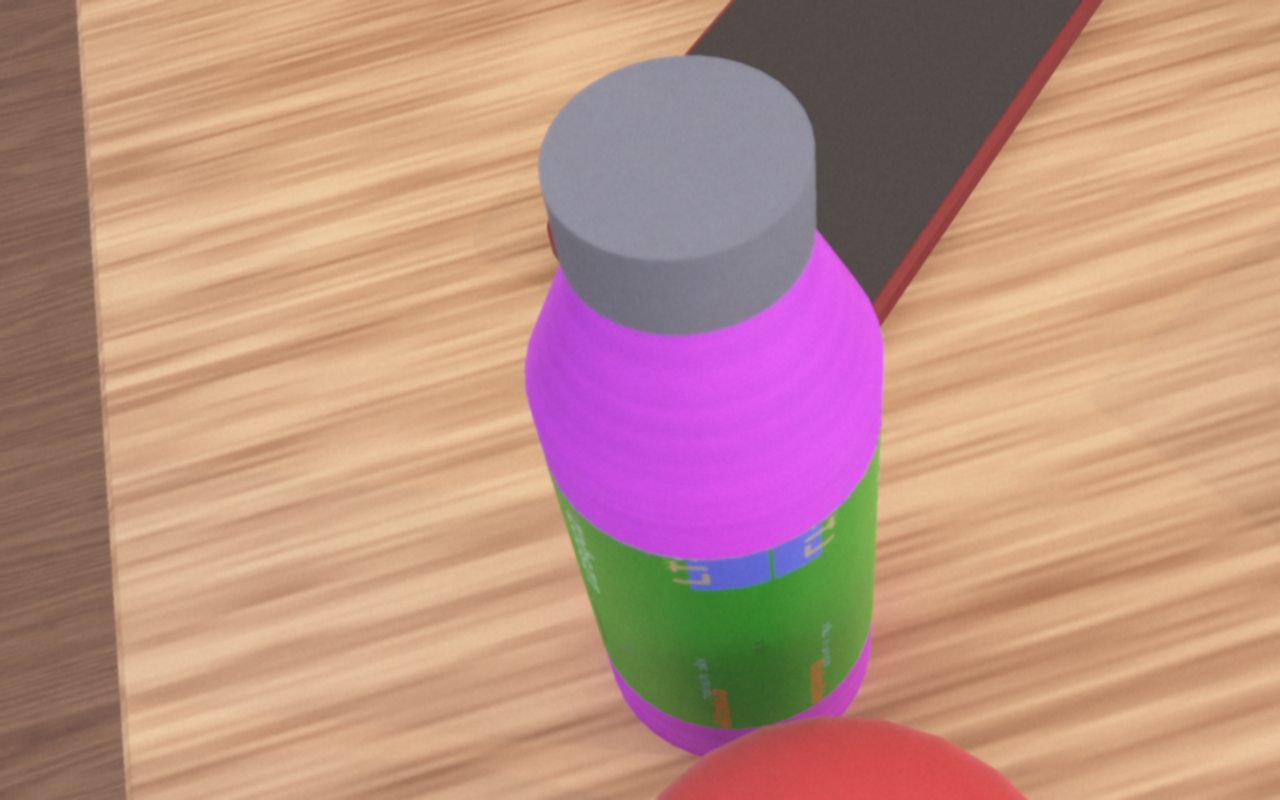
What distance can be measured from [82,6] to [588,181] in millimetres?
274

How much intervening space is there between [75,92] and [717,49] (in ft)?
3.763

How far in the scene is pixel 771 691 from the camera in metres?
0.221

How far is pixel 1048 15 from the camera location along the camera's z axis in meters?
0.324

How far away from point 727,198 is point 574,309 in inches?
1.03

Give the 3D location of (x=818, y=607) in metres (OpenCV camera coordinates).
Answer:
(0.025, 0.029, 0.205)

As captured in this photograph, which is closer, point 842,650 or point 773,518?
point 773,518

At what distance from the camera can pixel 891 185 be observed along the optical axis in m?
0.301

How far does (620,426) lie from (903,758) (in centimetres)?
5.7

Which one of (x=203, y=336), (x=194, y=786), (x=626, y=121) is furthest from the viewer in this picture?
(x=203, y=336)

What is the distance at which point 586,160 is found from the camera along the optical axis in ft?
0.514

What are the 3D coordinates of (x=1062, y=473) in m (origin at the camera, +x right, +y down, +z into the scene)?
(0.078, 0.014, 0.268)

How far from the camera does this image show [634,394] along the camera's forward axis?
0.167m

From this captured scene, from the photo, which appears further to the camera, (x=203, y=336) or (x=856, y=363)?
(x=203, y=336)

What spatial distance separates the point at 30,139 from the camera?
4.251 ft

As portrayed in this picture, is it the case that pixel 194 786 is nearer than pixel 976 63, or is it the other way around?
pixel 194 786

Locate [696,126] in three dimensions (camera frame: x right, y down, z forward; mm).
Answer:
(6, -30, 158)

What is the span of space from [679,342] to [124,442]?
0.175 m

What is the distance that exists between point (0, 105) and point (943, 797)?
1345 millimetres

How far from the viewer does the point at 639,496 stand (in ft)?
0.573

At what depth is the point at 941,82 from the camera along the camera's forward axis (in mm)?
316

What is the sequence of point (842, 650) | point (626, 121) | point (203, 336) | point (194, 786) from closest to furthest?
point (626, 121) < point (842, 650) < point (194, 786) < point (203, 336)

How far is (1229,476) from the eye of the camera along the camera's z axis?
0.866ft
